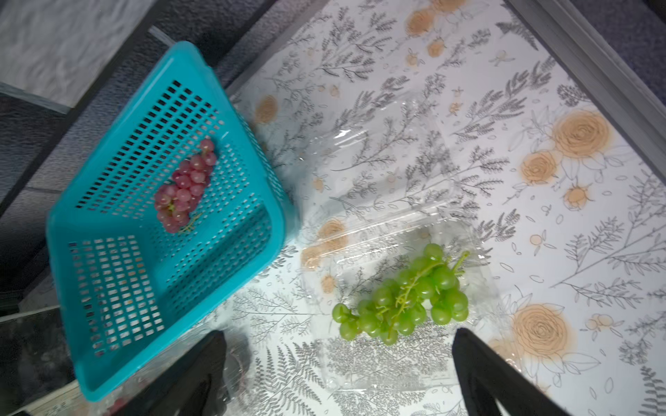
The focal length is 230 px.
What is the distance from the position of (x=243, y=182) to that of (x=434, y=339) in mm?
311

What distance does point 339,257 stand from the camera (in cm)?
28.8

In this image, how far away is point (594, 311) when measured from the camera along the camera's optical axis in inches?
7.97

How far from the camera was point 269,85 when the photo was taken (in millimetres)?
346

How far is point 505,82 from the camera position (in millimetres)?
238

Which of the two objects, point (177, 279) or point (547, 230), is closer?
point (547, 230)

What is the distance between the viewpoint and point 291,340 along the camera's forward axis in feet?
0.998

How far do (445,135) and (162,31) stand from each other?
37.9 cm

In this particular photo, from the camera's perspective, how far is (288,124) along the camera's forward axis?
32.8 cm

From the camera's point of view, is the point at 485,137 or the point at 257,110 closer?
the point at 485,137

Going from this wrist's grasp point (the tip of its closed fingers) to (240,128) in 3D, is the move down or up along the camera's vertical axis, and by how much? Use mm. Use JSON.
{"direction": "up", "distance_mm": 123}

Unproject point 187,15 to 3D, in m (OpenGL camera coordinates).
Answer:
(-0.194, 0.236, -0.304)

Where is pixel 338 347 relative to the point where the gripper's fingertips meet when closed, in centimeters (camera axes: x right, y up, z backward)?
(0.2, -10.5, -18.6)

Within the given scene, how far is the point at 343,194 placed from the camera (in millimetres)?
292

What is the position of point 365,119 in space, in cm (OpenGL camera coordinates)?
(3.7, 10.4, -28.9)

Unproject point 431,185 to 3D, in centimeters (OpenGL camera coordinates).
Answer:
(10.5, 2.5, -25.6)

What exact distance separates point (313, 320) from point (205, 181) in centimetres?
25.4

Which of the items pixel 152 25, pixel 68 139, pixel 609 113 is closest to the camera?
pixel 609 113

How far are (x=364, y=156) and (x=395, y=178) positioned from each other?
4.7 centimetres

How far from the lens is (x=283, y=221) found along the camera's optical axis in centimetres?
20.0

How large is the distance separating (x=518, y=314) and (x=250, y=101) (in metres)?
0.416

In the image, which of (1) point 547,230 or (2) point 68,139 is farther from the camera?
(2) point 68,139

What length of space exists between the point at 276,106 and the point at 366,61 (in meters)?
0.136

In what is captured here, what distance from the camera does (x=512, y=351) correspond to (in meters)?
0.221

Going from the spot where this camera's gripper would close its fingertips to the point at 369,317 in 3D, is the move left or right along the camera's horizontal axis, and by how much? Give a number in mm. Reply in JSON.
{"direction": "right", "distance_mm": 34}

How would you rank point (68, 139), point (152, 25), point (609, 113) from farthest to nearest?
point (68, 139), point (152, 25), point (609, 113)

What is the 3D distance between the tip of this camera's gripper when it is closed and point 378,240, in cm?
18.5
